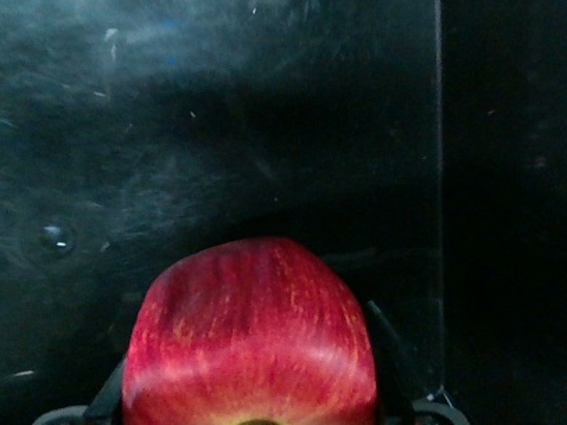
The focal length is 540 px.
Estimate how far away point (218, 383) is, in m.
0.114
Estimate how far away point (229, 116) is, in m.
0.196
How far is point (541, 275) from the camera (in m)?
0.162
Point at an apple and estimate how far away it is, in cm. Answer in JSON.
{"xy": [250, 379], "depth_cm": 11.5}
